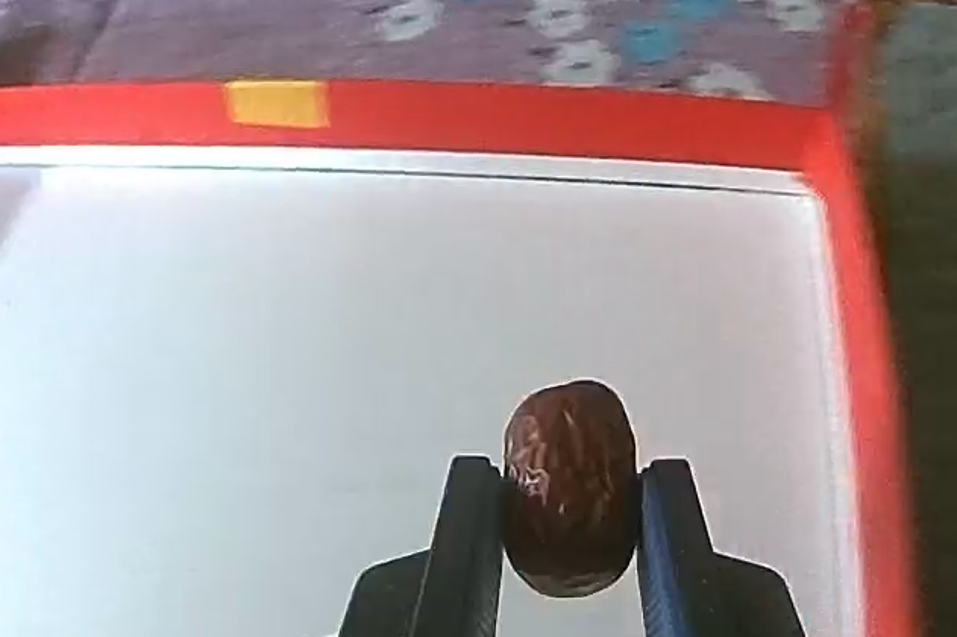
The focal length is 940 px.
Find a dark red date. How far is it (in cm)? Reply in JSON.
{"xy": [569, 486], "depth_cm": 11.2}
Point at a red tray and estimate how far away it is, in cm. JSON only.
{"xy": [364, 111], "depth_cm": 21.8}
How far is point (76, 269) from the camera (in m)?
0.212
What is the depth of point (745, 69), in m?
0.260
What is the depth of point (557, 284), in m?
0.210
